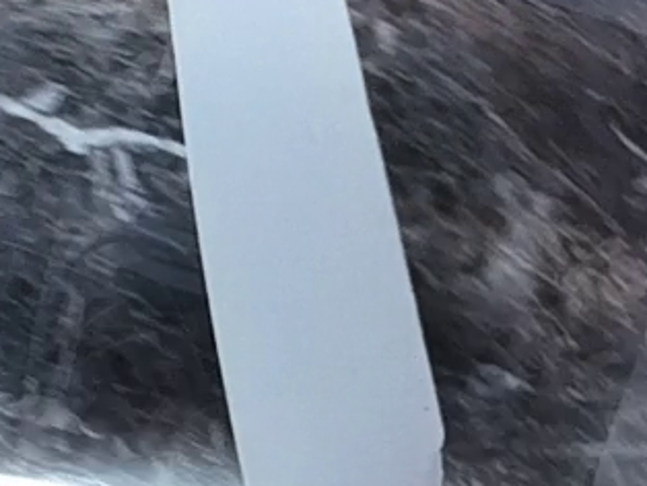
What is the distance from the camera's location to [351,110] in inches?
3.40

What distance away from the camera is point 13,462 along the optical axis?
8.10 inches

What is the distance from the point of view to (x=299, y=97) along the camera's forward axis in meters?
0.087

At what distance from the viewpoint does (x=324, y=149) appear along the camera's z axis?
0.086m

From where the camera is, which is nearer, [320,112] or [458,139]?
[320,112]

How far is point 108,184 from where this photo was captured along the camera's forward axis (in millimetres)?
199

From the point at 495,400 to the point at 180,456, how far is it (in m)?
0.093

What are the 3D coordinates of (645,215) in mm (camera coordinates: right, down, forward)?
(91, -8, 185)

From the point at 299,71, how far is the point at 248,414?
0.043 meters

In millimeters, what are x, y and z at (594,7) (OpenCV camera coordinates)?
(77, -68, 184)

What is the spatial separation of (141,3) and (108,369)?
10.9cm

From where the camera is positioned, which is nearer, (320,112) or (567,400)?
(320,112)

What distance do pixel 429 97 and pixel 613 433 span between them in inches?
4.33

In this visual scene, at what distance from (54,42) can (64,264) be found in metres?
0.068

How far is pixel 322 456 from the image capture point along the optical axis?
81 millimetres

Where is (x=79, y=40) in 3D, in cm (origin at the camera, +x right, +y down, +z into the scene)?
(-7.4, -6.1, 19.9)

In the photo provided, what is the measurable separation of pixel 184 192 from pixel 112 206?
23mm

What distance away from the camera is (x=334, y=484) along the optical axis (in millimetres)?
81

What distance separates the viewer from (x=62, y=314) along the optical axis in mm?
202

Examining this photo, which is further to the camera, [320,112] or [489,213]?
[489,213]

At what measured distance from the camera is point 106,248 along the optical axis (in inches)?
7.88
